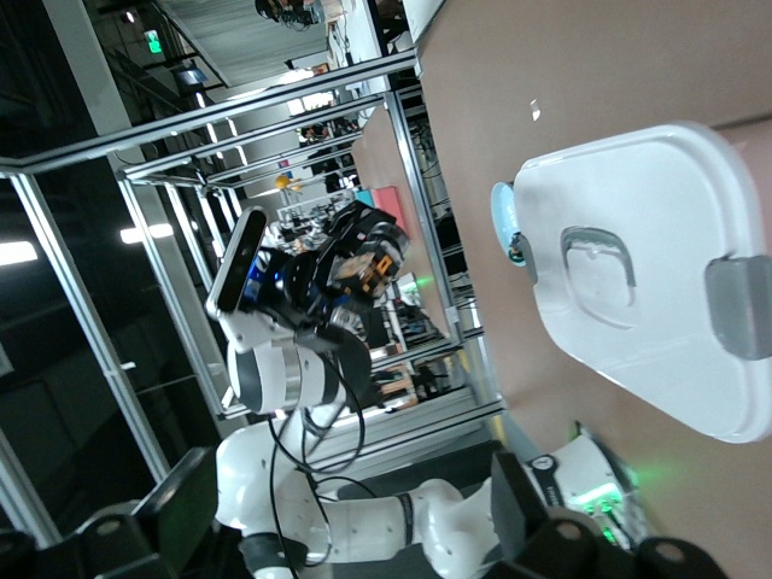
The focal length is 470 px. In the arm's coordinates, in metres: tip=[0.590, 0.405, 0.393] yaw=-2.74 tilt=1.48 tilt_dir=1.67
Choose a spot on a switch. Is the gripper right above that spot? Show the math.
Switch: at (368, 264)
Where the gripper would land: right of the picture
Error right in the picture ~ -0.146 m
Error up in the picture ~ -0.304 m
Picture right, in the arm's axes = (cos(yaw), sin(yaw)) = (cos(-2.74), sin(-2.74)) = (-0.920, -0.391)
Picture up, in the arm's axes = (-sin(yaw), cos(yaw)) = (0.391, -0.920)
Move = error right * picture right + error up * picture up = -0.146 * (-0.920, -0.391) + (-0.304) * (0.391, -0.920) = (0.015, 0.337) m
Goal = tip + move = (0.590, 0.405) + (0.015, 0.337) = (0.605, 0.742) m
Length of the move = sqrt(0.015**2 + 0.337**2) = 0.337 m
Lined up (within 0.02 m)? 0.337 >= 0.02, so no
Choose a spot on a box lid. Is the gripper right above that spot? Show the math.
Box lid: at (651, 302)
Where the gripper would land: right of the picture
Error right in the picture ~ -0.016 m
Error up in the picture ~ -0.186 m
Picture right, in the arm's axes = (cos(yaw), sin(yaw)) = (cos(-2.74), sin(-2.74)) = (-0.920, -0.391)
Picture up, in the arm's axes = (-sin(yaw), cos(yaw)) = (0.391, -0.920)
Move = error right * picture right + error up * picture up = -0.016 * (-0.920, -0.391) + (-0.186) * (0.391, -0.920) = (-0.058, 0.177) m
Goal = tip + move = (0.590, 0.405) + (-0.058, 0.177) = (0.532, 0.582) m
Length of the move = sqrt((-0.058)**2 + 0.177**2) = 0.186 m
Lined up (within 0.02 m)? 0.186 >= 0.02, so no
